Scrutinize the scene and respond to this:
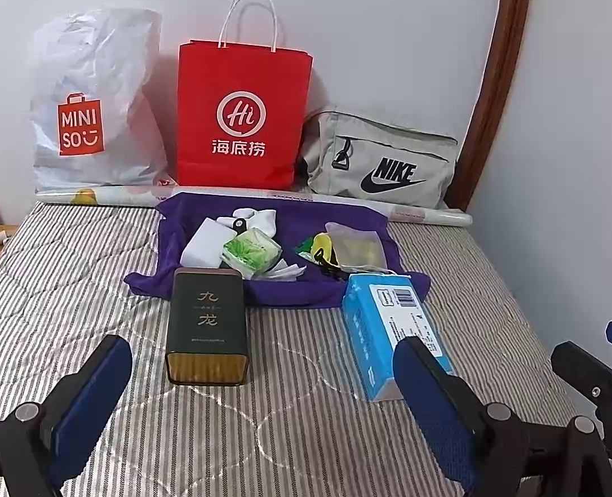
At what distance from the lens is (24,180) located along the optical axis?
0.627 metres

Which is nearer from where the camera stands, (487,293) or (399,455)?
(399,455)

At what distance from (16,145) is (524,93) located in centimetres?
122.2

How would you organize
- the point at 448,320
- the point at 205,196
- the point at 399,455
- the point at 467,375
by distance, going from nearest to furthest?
1. the point at 399,455
2. the point at 467,375
3. the point at 448,320
4. the point at 205,196

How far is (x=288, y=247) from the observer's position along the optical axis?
0.550 meters

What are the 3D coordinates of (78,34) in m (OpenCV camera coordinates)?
(-0.347, -0.342, 0.380)

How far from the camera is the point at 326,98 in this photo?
0.708 metres

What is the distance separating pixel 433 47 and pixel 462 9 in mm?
137

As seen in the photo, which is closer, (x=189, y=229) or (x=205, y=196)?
(x=189, y=229)

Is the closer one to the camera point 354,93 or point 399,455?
point 399,455

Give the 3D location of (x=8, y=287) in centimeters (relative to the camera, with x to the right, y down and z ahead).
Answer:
(-41.2, 5.7, 34.9)

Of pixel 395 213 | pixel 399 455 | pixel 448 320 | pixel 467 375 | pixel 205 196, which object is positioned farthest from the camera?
pixel 395 213

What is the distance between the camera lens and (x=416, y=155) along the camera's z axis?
67.9cm

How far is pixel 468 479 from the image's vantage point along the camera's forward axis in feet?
0.199

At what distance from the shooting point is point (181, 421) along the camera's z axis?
11.72 inches

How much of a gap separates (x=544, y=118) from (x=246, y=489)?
34.13 inches

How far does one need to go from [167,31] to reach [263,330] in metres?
0.580

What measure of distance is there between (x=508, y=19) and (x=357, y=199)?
62.2 cm

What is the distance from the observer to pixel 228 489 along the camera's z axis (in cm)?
25.5

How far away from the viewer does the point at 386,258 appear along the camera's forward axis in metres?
0.544

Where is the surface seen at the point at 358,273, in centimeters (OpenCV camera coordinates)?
(7.5, 3.5, 49.5)

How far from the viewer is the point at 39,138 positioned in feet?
1.474

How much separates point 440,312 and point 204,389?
0.370m
